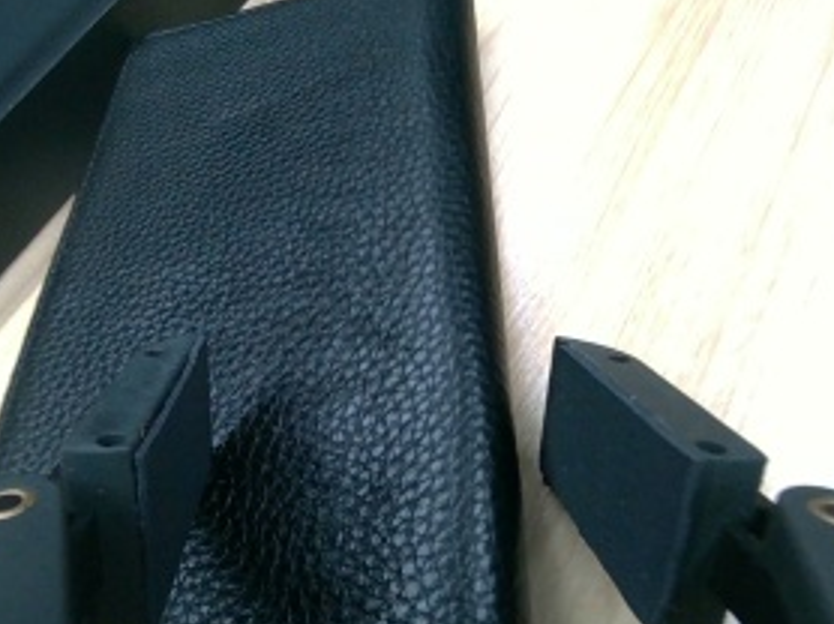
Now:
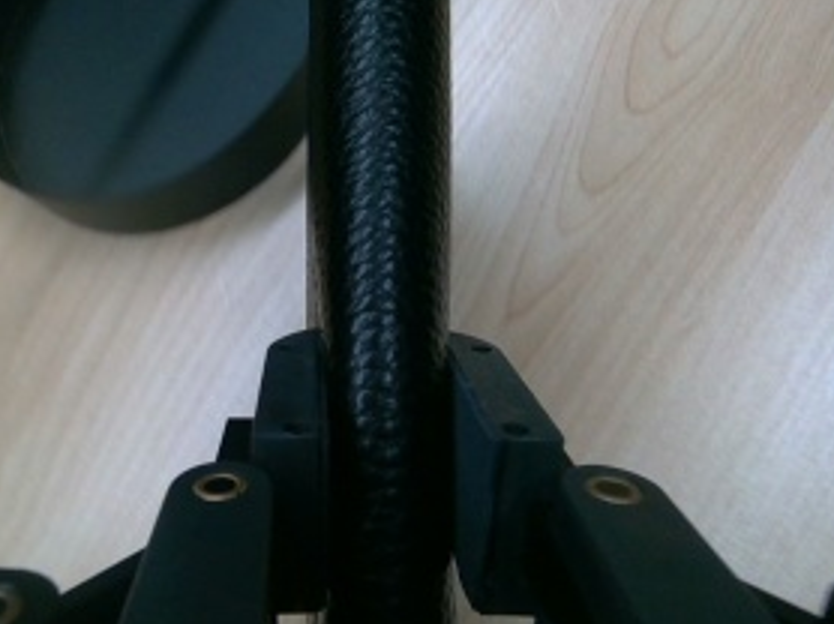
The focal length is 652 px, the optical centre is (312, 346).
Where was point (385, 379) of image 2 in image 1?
moved
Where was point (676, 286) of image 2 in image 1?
hidden
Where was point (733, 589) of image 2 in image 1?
on the gripper
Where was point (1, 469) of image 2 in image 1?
out of view
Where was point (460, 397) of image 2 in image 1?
on the gripper
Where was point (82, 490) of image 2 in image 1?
out of view
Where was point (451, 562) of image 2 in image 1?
on the gripper
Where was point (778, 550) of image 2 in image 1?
out of view
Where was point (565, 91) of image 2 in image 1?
hidden
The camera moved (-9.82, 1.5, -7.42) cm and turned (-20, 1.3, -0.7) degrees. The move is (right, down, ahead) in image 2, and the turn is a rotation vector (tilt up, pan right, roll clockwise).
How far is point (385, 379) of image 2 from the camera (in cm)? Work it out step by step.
Same point in image 1: it moved, so can't triangulate
Estimated depth ≈ 8.9 cm
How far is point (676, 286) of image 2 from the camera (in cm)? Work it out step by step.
Same point in image 1: hidden, so can't triangulate
Estimated depth ≈ 18.8 cm
